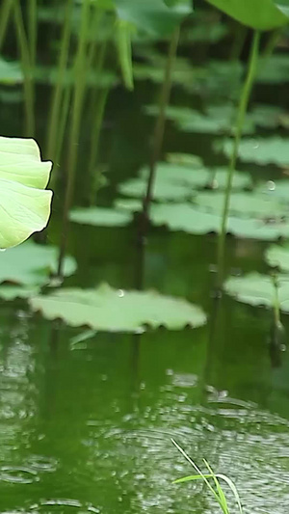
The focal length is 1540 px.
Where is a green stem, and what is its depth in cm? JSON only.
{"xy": [235, 152], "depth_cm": 290.7}
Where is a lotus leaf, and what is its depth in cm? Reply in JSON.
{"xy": [118, 309], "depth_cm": 277.2}
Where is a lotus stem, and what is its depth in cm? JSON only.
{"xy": [155, 156], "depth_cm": 330.1}
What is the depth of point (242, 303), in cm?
295.4
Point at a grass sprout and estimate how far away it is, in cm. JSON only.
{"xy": [209, 481], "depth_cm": 227.1}
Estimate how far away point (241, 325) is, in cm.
285.5
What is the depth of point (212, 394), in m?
2.561
